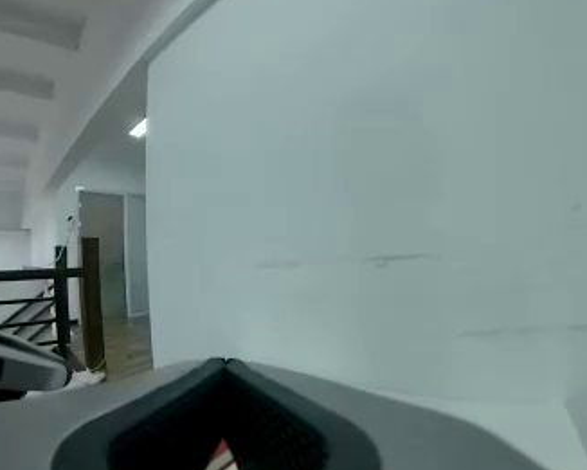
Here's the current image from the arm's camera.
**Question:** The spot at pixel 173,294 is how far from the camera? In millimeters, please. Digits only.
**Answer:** 954

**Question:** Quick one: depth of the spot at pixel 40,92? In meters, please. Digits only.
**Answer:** 2.357

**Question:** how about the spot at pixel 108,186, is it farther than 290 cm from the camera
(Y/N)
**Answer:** Y.

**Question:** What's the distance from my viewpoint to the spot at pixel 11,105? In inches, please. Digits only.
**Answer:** 90.2

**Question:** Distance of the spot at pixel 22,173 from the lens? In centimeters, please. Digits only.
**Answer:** 354.4

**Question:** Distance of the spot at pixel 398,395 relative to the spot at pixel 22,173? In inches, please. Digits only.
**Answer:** 250.9

